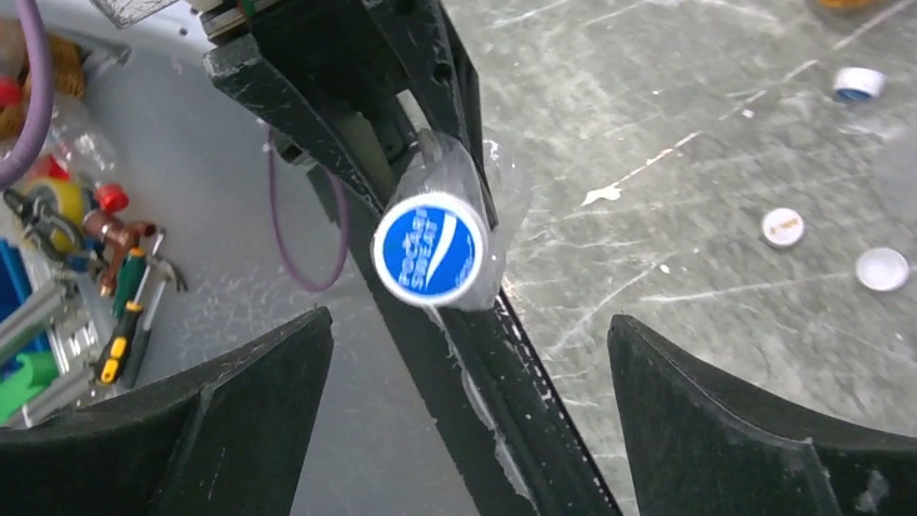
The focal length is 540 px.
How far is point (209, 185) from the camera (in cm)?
63.3
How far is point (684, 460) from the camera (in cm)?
8.9
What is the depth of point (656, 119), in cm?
46.5
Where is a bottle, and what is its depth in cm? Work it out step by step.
Position in the image: (79, 145)
Edges: (65, 169), (107, 139)
Apparent size = sqrt((107 - 65)^2 + (169 - 139)^2) = 52 px
Physical size: about 6.2 cm
Depth = focal length * physical size / apparent size = 540 * 6.2 / 52 = 64.4 cm
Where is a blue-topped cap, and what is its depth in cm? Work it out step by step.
Position in the image: (432, 234)
Edges: (372, 249), (485, 249)
Apparent size = 485 - 372 = 113 px
Physical size: about 3.0 cm
Depth = focal length * physical size / apparent size = 540 * 3.0 / 113 = 14.3 cm
